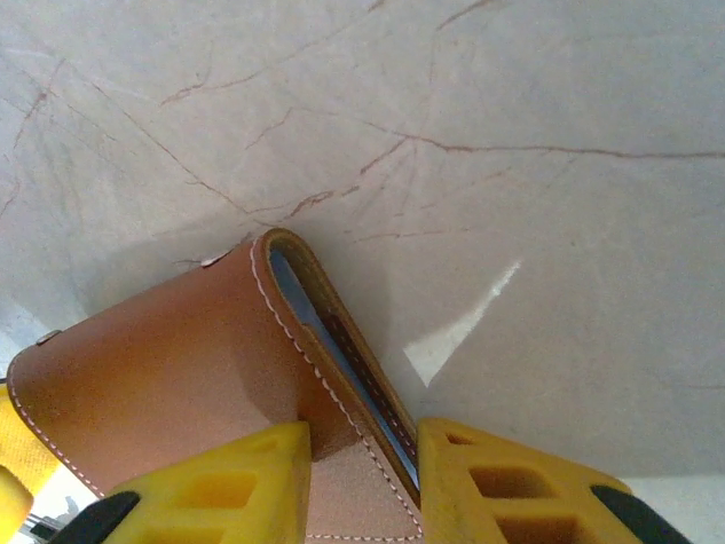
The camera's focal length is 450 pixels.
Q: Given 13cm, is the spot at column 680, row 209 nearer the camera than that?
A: Yes.
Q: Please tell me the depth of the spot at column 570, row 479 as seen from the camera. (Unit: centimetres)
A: 6.5
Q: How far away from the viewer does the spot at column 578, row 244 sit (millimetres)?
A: 62
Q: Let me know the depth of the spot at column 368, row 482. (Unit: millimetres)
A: 90
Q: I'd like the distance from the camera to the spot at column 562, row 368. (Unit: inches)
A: 2.9
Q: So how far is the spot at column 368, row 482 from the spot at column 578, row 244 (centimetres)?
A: 6.1
